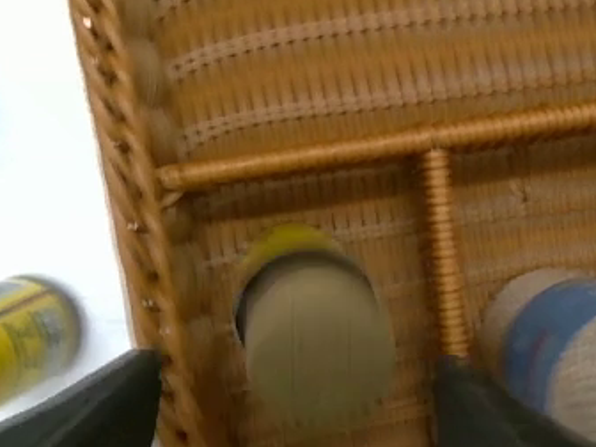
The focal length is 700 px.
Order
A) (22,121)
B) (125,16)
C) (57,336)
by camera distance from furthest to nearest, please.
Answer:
(22,121) > (57,336) > (125,16)

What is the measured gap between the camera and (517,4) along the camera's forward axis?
0.274 m

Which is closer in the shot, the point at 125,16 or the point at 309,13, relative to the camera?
the point at 125,16

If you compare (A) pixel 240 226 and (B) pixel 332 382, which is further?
(A) pixel 240 226

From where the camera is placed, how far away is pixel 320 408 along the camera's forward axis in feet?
0.421

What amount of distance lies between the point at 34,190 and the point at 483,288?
0.613 ft

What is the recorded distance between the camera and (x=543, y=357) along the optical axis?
0.663ft

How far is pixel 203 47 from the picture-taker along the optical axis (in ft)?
0.911

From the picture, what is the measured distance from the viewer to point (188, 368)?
23.3 centimetres

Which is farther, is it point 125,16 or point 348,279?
point 125,16

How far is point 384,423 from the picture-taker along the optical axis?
0.925ft

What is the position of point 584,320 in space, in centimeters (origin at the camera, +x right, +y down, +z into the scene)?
(8.1, 2.7, 19.2)

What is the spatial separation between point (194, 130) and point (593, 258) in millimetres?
167

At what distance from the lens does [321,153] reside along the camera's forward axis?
0.222 meters

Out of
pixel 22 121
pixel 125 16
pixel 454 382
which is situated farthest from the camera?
pixel 22 121

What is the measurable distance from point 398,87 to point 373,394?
0.172 m

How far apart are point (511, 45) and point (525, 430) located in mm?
210

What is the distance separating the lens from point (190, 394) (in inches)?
9.16

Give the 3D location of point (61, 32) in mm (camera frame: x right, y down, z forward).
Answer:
(-94, -75, 286)

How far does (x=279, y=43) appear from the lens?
10.87 inches

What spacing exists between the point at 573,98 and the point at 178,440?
0.197 m

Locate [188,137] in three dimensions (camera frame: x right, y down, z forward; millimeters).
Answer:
(-42, -33, 276)

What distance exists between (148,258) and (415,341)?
0.116m
